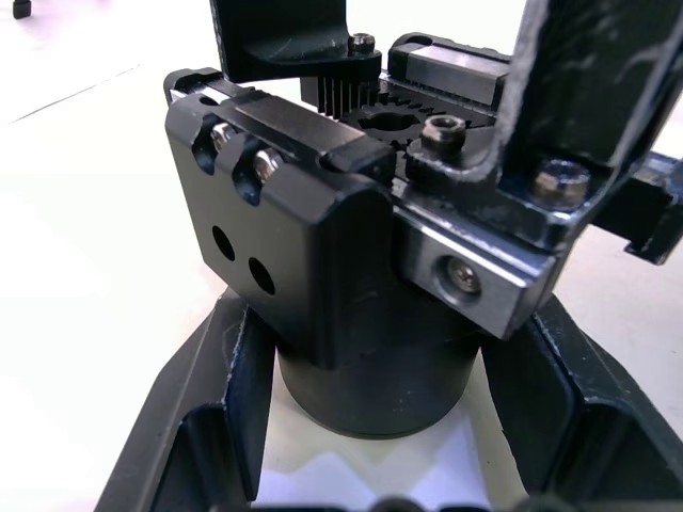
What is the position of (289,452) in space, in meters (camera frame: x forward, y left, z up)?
(0.090, 0.011, -0.043)

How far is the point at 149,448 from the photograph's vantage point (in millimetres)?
53

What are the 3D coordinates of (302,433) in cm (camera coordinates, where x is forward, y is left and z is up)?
(9.3, 0.9, -3.9)

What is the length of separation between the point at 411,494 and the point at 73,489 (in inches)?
2.70

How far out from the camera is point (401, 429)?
8.8 centimetres

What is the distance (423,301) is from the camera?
62 mm

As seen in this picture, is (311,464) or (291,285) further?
(311,464)

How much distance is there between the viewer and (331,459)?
0.089m

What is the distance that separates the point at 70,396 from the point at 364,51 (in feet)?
0.331

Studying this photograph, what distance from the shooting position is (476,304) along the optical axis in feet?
0.172

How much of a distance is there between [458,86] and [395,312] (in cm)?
4.1

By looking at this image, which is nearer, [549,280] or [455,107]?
[549,280]

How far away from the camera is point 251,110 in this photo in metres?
0.063

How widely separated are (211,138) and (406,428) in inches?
2.69

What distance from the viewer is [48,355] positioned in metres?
0.106

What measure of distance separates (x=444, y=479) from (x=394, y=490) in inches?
0.43

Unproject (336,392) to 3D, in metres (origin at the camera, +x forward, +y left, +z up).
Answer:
(0.078, 0.001, -0.026)

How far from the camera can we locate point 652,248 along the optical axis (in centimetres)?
5.7

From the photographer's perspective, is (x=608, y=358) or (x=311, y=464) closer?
(x=608, y=358)

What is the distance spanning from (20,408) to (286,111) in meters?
0.094

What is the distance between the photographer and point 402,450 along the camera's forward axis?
90 millimetres
